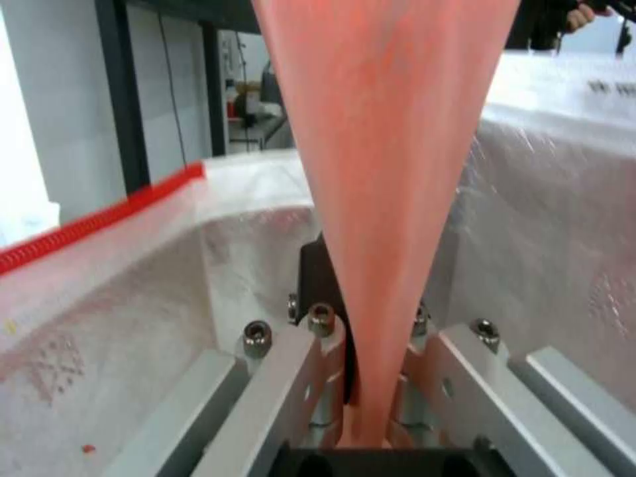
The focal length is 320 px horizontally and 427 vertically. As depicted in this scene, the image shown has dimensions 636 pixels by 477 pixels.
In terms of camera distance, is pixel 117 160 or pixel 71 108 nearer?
pixel 71 108

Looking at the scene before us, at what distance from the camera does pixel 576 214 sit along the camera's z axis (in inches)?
6.78

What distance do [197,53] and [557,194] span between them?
3.574 feet

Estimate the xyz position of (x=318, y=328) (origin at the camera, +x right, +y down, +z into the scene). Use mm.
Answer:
(0, 20, 96)

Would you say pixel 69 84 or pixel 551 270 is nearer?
pixel 551 270

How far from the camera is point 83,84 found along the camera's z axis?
668 mm

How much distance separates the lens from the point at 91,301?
151mm

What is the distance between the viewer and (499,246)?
214 millimetres

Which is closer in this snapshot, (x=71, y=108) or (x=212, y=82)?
(x=71, y=108)

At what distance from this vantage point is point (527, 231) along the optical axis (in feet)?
0.646

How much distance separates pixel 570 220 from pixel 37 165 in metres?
0.785

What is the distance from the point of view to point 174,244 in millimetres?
181

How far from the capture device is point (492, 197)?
21.2 centimetres

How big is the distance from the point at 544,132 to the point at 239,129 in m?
1.668

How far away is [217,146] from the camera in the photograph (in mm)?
1194

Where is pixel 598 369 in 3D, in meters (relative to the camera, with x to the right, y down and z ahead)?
(0.145, 0.050, 0.167)

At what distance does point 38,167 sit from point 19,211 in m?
0.110
